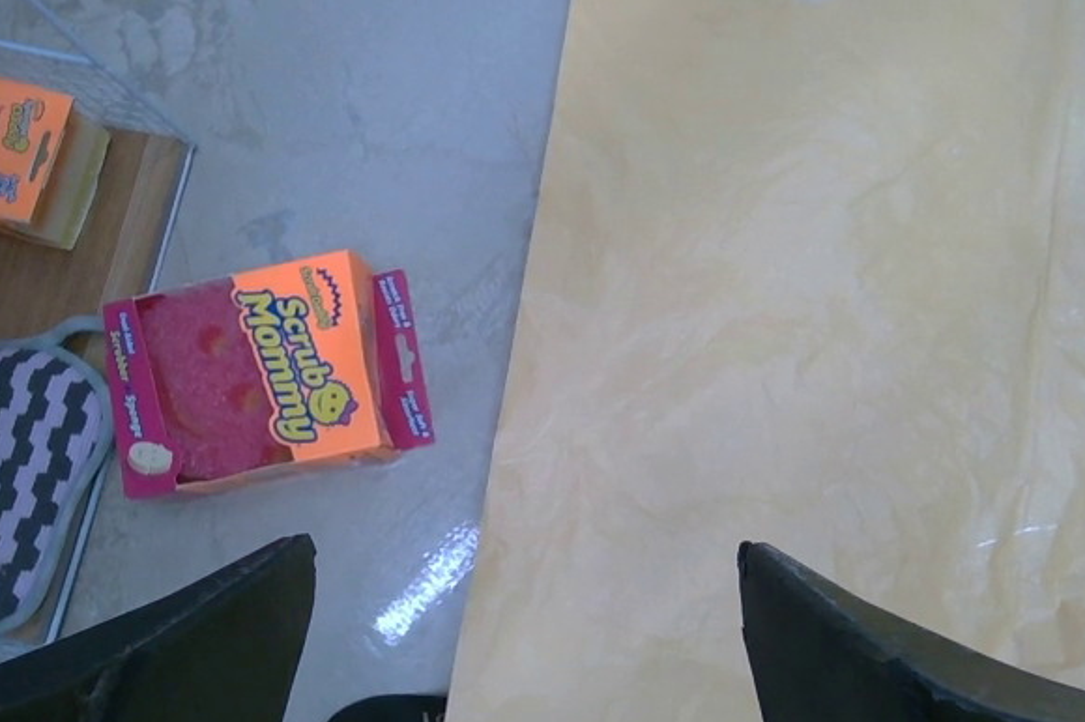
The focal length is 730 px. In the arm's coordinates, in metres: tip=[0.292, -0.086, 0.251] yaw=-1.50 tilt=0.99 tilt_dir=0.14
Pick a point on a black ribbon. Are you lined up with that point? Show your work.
Black ribbon: pixel (399, 719)
Spot straight below the gripper: (590, 547)
Gap right in the picture ≈ -0.099 m
Gap up in the picture ≈ -0.087 m
Picture right, in the arm's axes = (cos(yaw), sin(yaw)) = (cos(-1.50), sin(-1.50)) = (0.071, -0.997)
Picture up, in the arm's axes = (-sin(yaw), cos(yaw)) = (0.997, 0.071)
Move = gap right × picture right + gap up × picture up = -0.099 × (0.071, -0.997) + (-0.087) × (0.997, 0.071) = (-0.094, 0.093) m
Goal = tip + move = (0.292, -0.086) + (-0.094, 0.093) = (0.198, 0.007) m
Length of the move = √((-0.094)² + 0.093²) = 0.132 m
Lined up (within 0.02 m)? 0.132 ≥ 0.02, so no
